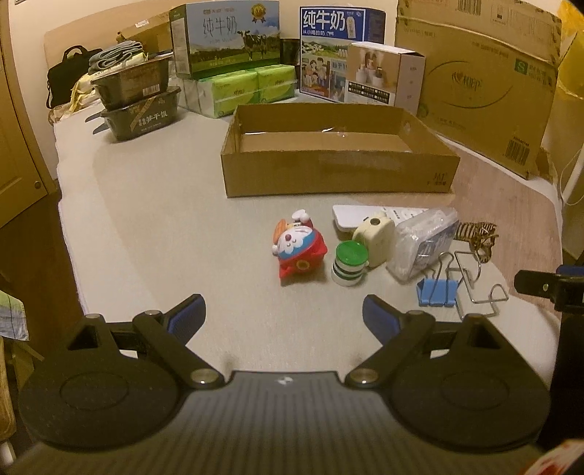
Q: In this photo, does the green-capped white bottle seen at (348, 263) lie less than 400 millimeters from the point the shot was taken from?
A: Yes
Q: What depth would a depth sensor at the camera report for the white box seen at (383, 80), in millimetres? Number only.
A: 458
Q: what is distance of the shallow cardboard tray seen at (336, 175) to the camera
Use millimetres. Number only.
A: 333
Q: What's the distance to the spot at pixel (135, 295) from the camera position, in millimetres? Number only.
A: 238
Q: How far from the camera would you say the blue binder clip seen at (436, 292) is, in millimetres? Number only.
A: 224
